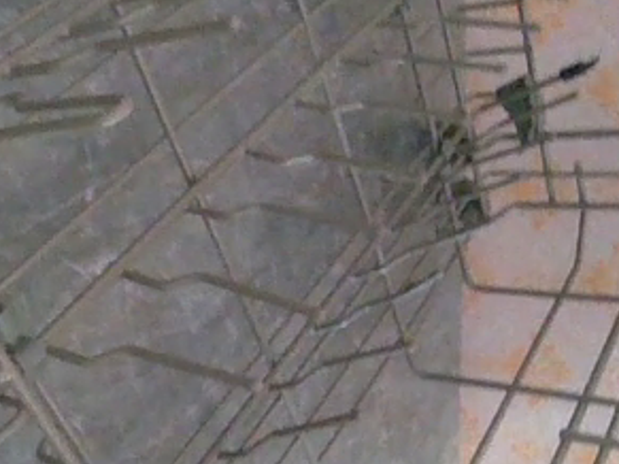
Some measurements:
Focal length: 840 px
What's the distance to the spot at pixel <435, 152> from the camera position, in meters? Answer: 0.60 meters.
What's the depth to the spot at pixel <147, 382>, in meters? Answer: 0.38 meters.
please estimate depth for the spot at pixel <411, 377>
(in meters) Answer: 0.59 meters.
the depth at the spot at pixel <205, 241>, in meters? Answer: 0.41 meters.
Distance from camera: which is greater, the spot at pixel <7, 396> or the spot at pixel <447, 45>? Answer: The spot at pixel <447, 45>.
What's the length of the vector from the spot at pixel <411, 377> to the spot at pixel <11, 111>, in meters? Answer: 0.36 meters.
